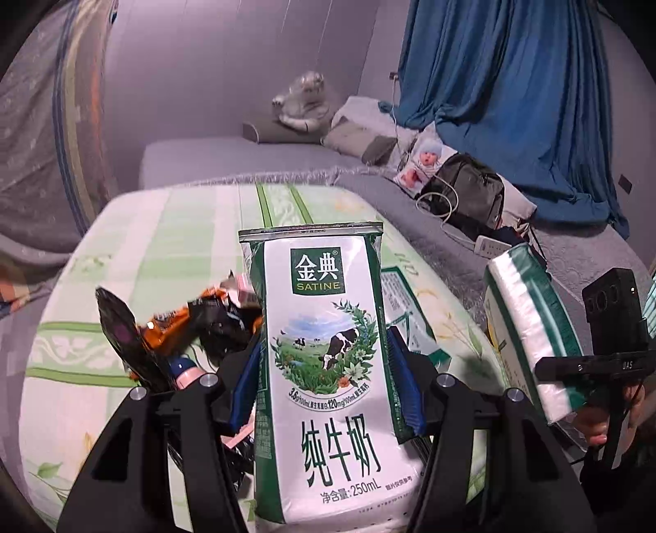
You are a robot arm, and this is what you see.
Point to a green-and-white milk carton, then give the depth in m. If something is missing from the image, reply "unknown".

(324, 328), 0.106 meters

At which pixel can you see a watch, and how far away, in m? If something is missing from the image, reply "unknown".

unknown

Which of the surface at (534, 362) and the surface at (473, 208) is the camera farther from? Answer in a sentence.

Of the surface at (534, 362) and the surface at (473, 208), the one with the larger depth is the surface at (473, 208).

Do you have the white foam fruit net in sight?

no

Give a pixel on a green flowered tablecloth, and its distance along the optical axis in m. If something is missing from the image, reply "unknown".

(164, 246), 0.384 meters

